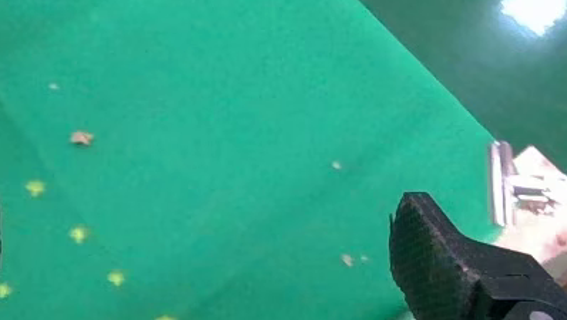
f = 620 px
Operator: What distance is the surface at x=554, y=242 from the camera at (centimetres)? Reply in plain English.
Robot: The depth of the surface at x=554, y=242 is 53.3 centimetres.
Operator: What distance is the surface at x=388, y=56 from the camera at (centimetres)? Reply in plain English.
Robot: The depth of the surface at x=388, y=56 is 57.2 centimetres.
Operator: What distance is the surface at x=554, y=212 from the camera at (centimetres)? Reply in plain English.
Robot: The depth of the surface at x=554, y=212 is 54.2 centimetres.
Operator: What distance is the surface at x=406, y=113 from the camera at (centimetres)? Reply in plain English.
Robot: The depth of the surface at x=406, y=113 is 55.5 centimetres.
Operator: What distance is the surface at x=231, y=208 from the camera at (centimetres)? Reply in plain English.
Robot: The depth of the surface at x=231, y=208 is 50.4 centimetres.
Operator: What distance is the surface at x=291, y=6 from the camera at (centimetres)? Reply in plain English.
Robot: The depth of the surface at x=291, y=6 is 57.8 centimetres.
